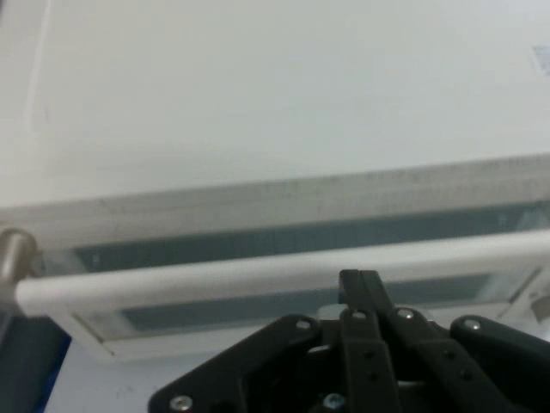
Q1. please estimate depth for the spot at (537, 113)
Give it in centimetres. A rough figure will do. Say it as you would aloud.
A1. thirty-one centimetres

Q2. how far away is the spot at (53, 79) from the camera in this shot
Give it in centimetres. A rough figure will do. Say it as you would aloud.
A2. thirty-five centimetres

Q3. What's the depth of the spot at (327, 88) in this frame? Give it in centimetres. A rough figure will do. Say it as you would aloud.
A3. thirty-three centimetres

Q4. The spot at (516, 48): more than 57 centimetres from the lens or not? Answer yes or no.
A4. no

